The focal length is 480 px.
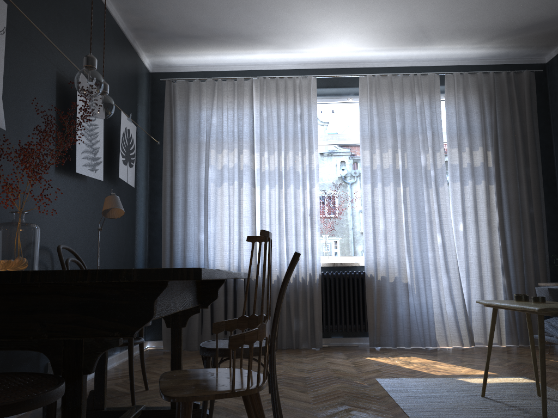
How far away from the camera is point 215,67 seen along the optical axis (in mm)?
5257

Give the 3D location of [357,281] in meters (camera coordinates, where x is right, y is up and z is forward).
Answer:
(0.80, -0.66, 4.94)

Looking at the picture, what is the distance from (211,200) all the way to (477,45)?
3.13m

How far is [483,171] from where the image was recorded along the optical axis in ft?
16.1

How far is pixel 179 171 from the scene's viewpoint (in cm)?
500

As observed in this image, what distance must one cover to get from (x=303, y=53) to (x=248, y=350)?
374 centimetres

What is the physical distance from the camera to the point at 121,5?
4.08m

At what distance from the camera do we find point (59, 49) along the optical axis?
2905mm

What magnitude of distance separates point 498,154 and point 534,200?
0.57 meters

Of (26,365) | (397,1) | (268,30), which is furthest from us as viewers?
(268,30)

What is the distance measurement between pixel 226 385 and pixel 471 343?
3827 mm

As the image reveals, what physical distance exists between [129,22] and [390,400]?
379 cm

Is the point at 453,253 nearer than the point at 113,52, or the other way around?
the point at 113,52

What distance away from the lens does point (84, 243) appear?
11.4 ft

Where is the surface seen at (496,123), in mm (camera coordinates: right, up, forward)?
(2213, 948, 4923)

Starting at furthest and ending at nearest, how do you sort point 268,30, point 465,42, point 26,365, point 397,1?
1. point 465,42
2. point 268,30
3. point 397,1
4. point 26,365

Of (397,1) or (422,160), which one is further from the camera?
(422,160)

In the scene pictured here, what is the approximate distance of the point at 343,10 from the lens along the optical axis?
166 inches

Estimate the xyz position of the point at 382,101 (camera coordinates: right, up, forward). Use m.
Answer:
(1.07, 1.19, 5.00)

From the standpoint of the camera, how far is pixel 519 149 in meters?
4.89

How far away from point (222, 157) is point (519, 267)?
3.16m

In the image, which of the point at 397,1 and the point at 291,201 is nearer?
the point at 397,1

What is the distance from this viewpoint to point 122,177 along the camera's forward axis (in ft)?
13.1
